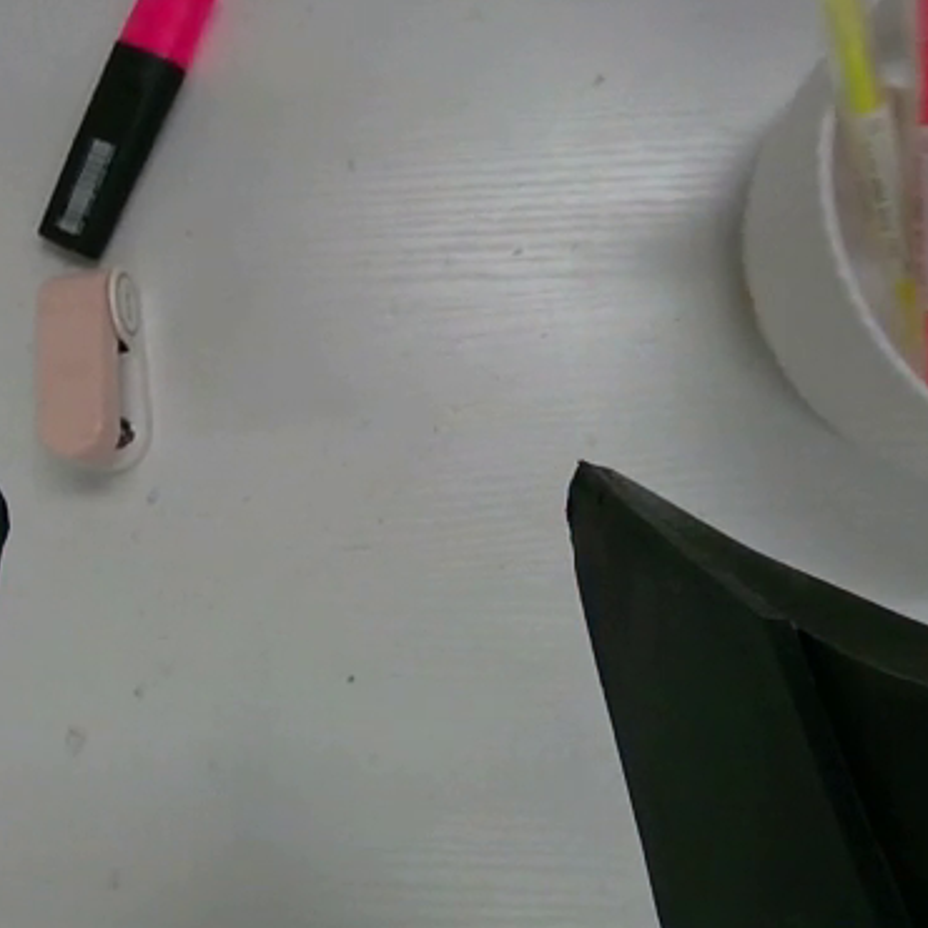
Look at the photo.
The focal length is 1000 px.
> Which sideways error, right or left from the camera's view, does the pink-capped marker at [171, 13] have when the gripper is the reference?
left
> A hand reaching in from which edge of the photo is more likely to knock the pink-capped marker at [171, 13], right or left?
left
